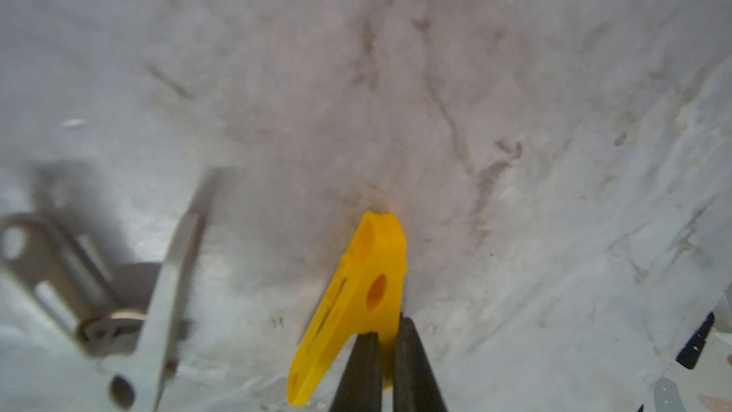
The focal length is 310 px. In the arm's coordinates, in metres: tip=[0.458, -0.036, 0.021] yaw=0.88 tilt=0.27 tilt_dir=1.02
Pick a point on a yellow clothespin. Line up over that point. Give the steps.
Yellow clothespin: at (350, 304)
Going straight down, the gripper lands at: (386, 321)
Error right in the picture ≈ -0.013 m
Error up in the picture ≈ 0.023 m
Picture right, in the arm's axes = (cos(yaw), sin(yaw)) = (cos(0.88), sin(0.88)) = (0.637, 0.771)
Picture up, in the arm's axes = (-sin(yaw), cos(yaw)) = (-0.771, 0.637)
Move = error right * picture right + error up * picture up = -0.013 * (0.637, 0.771) + 0.023 * (-0.771, 0.637) = (-0.026, 0.005) m
Goal = tip + move = (0.458, -0.036) + (-0.026, 0.005) = (0.432, -0.031) m
Distance to move = sqrt((-0.026)^2 + 0.005^2) = 0.026 m
Lined up before moving (within 0.02 m)? 0.026 >= 0.02, so no
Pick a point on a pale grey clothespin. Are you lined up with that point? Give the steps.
Pale grey clothespin: at (153, 314)
Going straight down, the gripper lands at: (386, 321)
Error right in the picture ≈ -0.052 m
Error up in the picture ≈ 0.032 m
Picture right, in the arm's axes = (cos(yaw), sin(yaw)) = (cos(0.88), sin(0.88)) = (0.637, 0.771)
Picture up, in the arm's axes = (-sin(yaw), cos(yaw)) = (-0.771, 0.637)
Move = error right * picture right + error up * picture up = -0.052 * (0.637, 0.771) + 0.032 * (-0.771, 0.637) = (-0.058, -0.020) m
Goal = tip + move = (0.458, -0.036) + (-0.058, -0.020) = (0.400, -0.056) m
Distance to move = sqrt((-0.058)^2 + (-0.020)^2) = 0.061 m
Lined up (within 0.02 m)? 0.061 >= 0.02, so no
